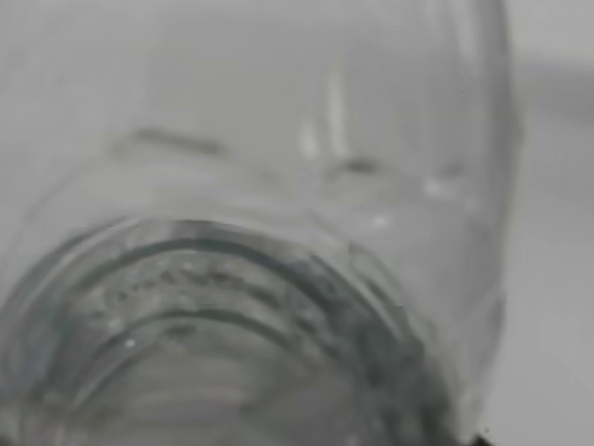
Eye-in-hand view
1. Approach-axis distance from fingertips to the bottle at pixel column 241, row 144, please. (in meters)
0.185
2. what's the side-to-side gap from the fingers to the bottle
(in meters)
right: 0.013
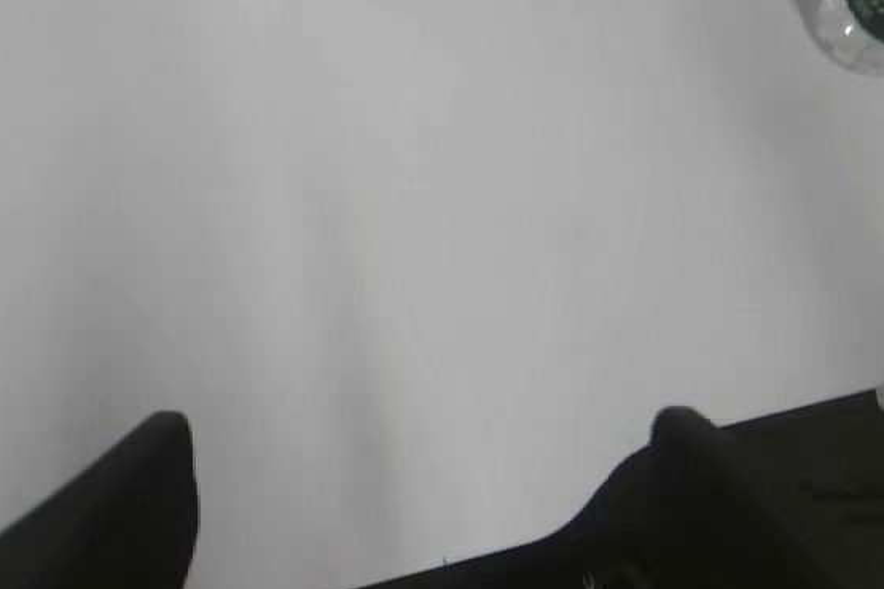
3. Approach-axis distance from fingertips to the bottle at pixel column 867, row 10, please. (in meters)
0.265
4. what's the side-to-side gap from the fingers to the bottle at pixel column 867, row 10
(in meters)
right: 0.200
